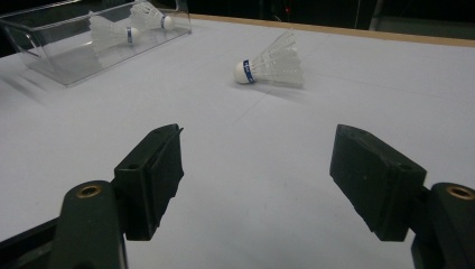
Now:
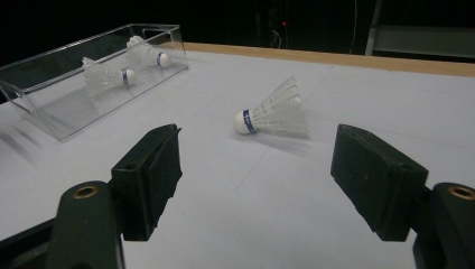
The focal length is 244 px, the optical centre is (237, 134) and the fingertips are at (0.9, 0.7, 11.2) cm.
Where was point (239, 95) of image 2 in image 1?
[239, 55]
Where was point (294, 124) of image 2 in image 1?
[290, 72]
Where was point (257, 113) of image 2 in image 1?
[256, 63]
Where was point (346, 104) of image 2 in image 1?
[341, 64]
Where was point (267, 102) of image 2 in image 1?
[266, 52]
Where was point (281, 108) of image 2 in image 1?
[279, 56]
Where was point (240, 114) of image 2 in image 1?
[240, 64]
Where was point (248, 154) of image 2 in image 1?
[245, 98]
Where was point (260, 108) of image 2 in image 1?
[259, 58]
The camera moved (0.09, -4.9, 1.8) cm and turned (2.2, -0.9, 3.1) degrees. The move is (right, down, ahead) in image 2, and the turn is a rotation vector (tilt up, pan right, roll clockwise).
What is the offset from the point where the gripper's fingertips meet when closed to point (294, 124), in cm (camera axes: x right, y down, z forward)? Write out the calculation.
Same point in image 1: (290, 72)
Lens distortion: small
Corrected for the turn = (290, 72) rotated by (-2.2, 0.9, -3.1) degrees = (290, 79)
Shift in y = 79 − 124 = -45 px
Pixels from centre = 79 − 134 = -55 px
Depth = (focal length × move down − pixels from centre × move ahead) ÷ shift = (244 × (-4.9) − (-55) × 1.8) ÷ (-45) = (-1195.6 − (-99)) ÷ (-45) = -1096.6 ÷ (-45) = 24.4 cm
Right of the camera = (x − centre x) × depth ÷ focal length = (294 − 237) × 24.4 ÷ 244 = 5.7 cm
Down from the camera = (y − centre y) × depth ÷ focal length = (124 − 134) × 24.4 ÷ 244 = -1.0 cm
From the fingertips = (right, down, depth) − fingertips = (5.7, -1.0, 24.4) − (0.9, 0.7, 11.2) = (4.8, -1.7, 13.2) cm
Between the fingers? no
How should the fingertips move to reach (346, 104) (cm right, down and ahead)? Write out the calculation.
Same point in image 1: (341, 64)
Lens distortion: small
Corrected for the turn = (341, 64) rotated by (-2.2, 0.9, -3.1) degrees = (341, 68)
Shift in y = 68 − 104 = -36 px
Pixels from centre = 68 − 134 = -66 px
Depth = (focal length × move down − pixels from centre × move ahead) ÷ shift = (244 × (-4.9) − (-66) × 1.8) ÷ (-36) = (-1195.6 − (-118.8)) ÷ (-36) = -1076.8 ÷ (-36) = 29.9 cm
Right of the camera = (x − centre x) × depth ÷ focal length = (346 − 237) × 29.9 ÷ 244 = 13.4 cm
Down from the camera = (y − centre y) × depth ÷ focal length = (104 − 134) × 29.9 ÷ 244 = -3.7 cm
From the fingertips = (right, down, depth) − fingertips = (13.4, -3.7, 29.9) − (0.9, 0.7, 11.2) = (12.5, -4.4, 18.7) cm
Between the fingers? no
